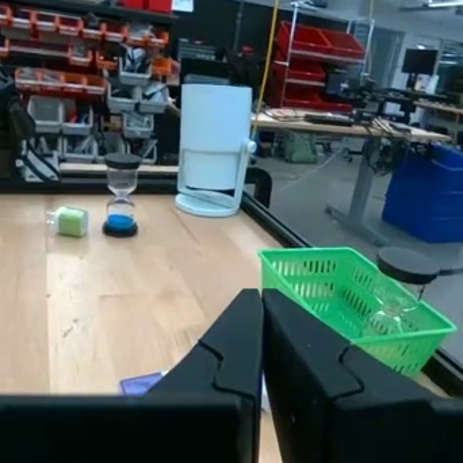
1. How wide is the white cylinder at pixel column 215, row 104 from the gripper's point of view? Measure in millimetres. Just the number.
99
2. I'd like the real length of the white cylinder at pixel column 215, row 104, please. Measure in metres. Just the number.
0.147
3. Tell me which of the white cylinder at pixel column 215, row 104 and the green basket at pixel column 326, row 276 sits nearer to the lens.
green basket
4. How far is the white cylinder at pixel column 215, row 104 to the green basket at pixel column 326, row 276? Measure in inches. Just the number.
11.7
